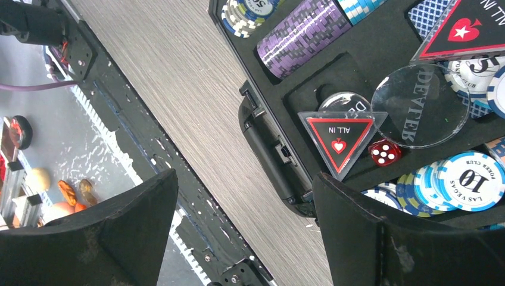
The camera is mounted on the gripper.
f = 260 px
Q1. Looking at the gripper, is the poker case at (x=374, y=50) off to its left or its right? Tell me briefly.
A1. Right, no doubt.

Q2. Distance the end effector must still advance to draw level with the poker case? Answer in cm. Tell me briefly.
A2. About 9.1 centimetres along the axis.

